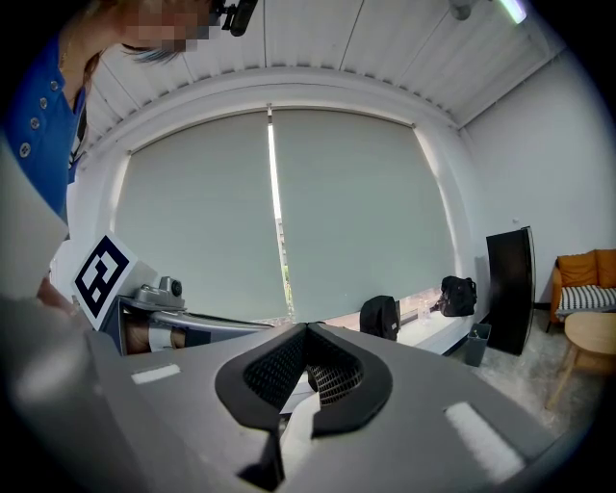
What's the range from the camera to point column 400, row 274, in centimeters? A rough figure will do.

105 centimeters

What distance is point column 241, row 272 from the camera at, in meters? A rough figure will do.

0.92 meters

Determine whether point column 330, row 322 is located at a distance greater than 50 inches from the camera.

no

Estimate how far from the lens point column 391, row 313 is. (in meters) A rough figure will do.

0.86 meters

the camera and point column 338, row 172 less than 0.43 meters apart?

no

